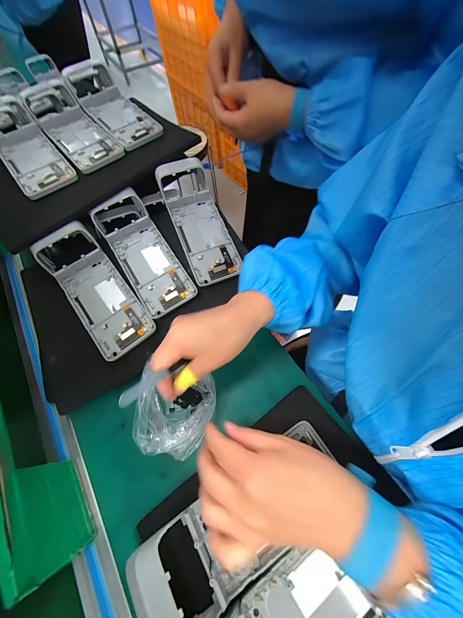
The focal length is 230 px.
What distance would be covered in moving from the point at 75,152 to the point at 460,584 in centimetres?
63.7

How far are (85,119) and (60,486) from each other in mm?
585

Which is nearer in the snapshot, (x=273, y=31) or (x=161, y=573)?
(x=161, y=573)

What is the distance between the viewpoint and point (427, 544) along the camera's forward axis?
145mm

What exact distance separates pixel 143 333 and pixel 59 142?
0.383 metres

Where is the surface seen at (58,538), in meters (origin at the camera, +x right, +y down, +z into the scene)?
(-0.163, 0.215, 0.215)

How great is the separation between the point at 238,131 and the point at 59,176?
299 mm

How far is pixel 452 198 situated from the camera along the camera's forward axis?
0.145 m

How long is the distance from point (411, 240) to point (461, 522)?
203 millimetres

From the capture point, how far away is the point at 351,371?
229mm

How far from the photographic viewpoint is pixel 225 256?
1.225 feet

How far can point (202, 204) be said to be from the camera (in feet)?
1.345

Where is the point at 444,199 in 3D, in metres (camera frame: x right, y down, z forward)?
(0.136, -0.070, 0.147)

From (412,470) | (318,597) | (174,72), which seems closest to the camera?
(412,470)

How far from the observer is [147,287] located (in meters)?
0.353

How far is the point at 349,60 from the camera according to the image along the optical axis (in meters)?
0.275

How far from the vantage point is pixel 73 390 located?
1.039ft

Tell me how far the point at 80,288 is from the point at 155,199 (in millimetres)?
200

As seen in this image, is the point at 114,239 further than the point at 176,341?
Yes

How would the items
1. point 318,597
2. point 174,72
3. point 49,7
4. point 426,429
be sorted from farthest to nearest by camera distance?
point 174,72, point 49,7, point 318,597, point 426,429

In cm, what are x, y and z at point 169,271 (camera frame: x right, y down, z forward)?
(-9.7, -5.9, 36.0)

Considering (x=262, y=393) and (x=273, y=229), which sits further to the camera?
(x=273, y=229)

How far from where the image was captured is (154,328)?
1.093 feet
